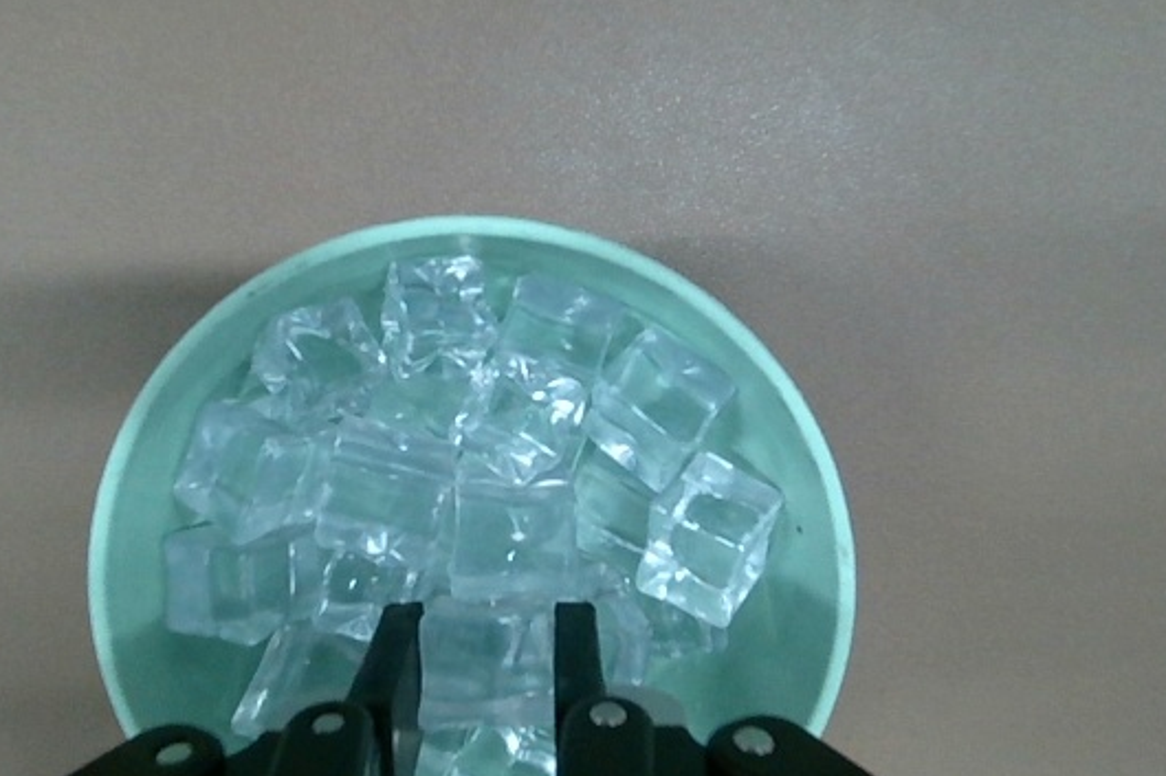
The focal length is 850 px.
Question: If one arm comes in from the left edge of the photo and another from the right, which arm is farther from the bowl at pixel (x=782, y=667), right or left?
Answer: left

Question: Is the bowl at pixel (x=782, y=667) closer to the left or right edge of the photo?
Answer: right

